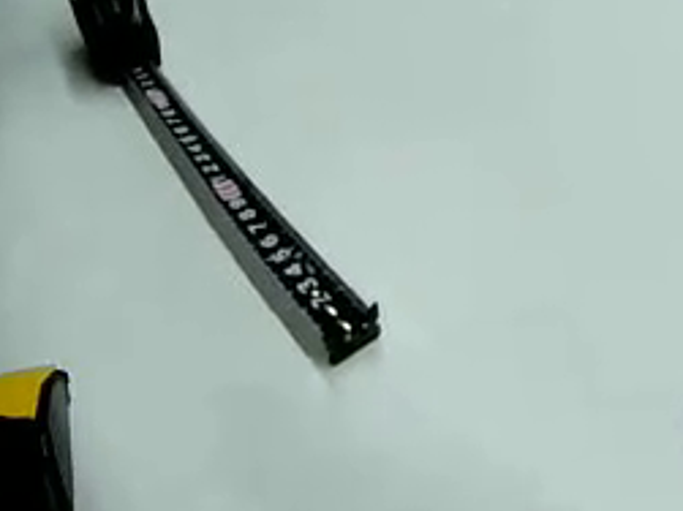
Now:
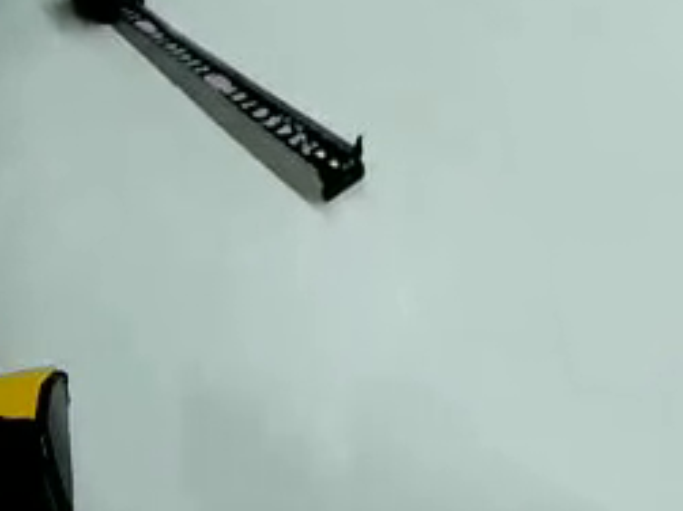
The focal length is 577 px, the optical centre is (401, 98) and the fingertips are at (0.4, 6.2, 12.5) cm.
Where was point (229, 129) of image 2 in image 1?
[231, 247]
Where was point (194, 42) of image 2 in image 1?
[206, 127]
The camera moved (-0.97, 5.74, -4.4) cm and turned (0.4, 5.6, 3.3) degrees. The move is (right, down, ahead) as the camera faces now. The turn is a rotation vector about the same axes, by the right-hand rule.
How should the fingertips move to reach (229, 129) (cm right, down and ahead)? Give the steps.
Same point in image 1: (231, 247)
Lens distortion: small
Without the rotation = (231, 247) rotated by (-0.4, -5.6, -3.3) degrees = (177, 268)
Shift in y = 268 - 129 = 139 px
Pixels from centre = 268 - 98 = 170 px
Depth = (focal length × move down - pixels from centre × move ahead) / shift = (577 × 5.74 - 170 × (-4.4)) / 139 = (3311.98 - (-748)) / 139 = 4059.98 / 139 = 29.2 cm
Right of the camera ≈ -9.0 cm
Down from the camera ≈ 1.6 cm
Offset = (right, down, depth) - fingertips = (-9.0, 1.6, 29.2) - (0.4, 6.2, 12.5) = (-9.4, -4.6, 16.7) cm
Is that point where the fingertips would close? no
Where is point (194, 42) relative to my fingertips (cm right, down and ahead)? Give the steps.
Same point in image 1: (206, 127)
Lens distortion: small
Without the rotation = (206, 127) rotated by (-0.4, -5.6, -3.3) degrees = (143, 146)
Shift in y = 146 - 42 = 104 px
Pixels from centre = 146 - 98 = 48 px
Depth = (focal length × move down - pixels from centre × move ahead) / shift = (577 × 5.74 - 48 × (-4.4)) / 104 = (3311.98 - (-211.2)) / 104 = 3523.18 / 104 = 33.9 cm
Right of the camera ≈ -12.8 cm
Down from the camera ≈ -3.4 cm
Offset = (right, down, depth) - fingertips = (-12.8, -3.4, 33.9) - (0.4, 6.2, 12.5) = (-13.2, -9.6, 21.4) cm
Is that point where the fingertips would close? no
